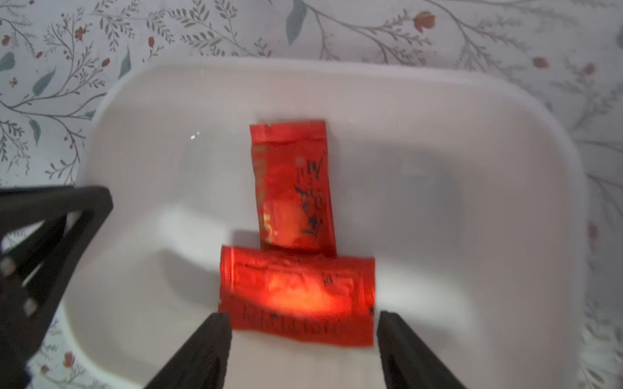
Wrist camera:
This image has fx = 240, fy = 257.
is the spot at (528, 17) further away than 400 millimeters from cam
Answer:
No.
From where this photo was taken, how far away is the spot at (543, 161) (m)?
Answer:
0.108 meters.
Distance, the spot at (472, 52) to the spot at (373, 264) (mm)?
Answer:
156 millimeters.
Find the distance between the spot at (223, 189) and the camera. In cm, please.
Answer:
18.8 centimeters.
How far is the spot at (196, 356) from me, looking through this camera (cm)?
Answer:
7.3 centimeters.
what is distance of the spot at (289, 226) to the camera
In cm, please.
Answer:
16.4 centimeters.
